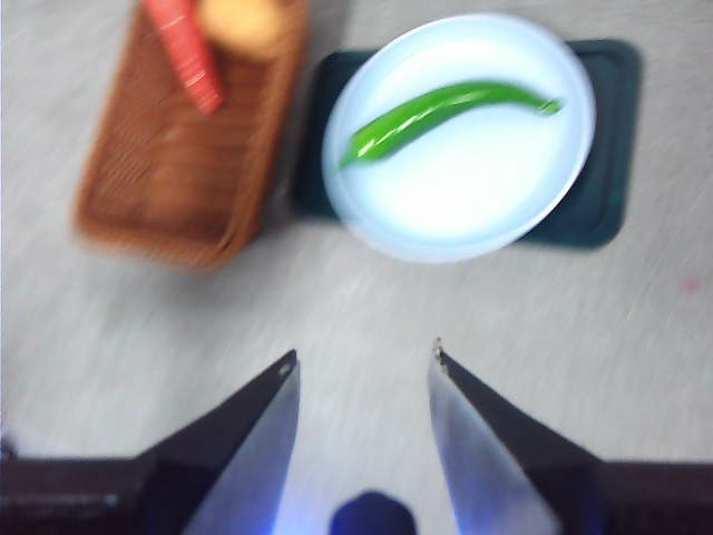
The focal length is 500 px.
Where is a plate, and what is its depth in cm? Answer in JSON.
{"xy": [469, 186], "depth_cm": 39.0}
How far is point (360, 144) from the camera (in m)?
0.400
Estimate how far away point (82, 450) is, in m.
0.482
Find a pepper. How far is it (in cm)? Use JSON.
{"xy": [394, 128], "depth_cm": 39.2}
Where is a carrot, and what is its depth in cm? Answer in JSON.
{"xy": [184, 50], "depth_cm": 45.6}
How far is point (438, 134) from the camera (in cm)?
40.8
